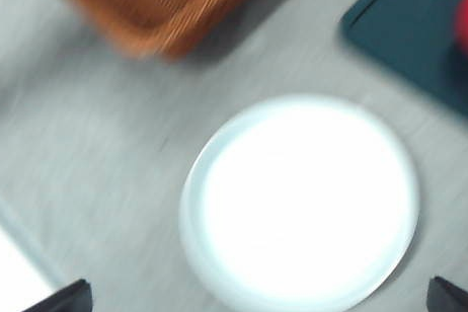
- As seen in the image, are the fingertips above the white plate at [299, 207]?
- no
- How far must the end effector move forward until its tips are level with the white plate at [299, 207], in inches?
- 9.4 inches
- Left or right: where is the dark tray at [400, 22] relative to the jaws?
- right
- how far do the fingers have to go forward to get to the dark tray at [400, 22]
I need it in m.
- 0.337 meters
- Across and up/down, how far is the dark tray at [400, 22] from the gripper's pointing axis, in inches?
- right by 5.0 inches; up by 2.2 inches
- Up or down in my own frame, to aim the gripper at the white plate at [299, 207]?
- down
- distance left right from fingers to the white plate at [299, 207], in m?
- right by 0.033 meters
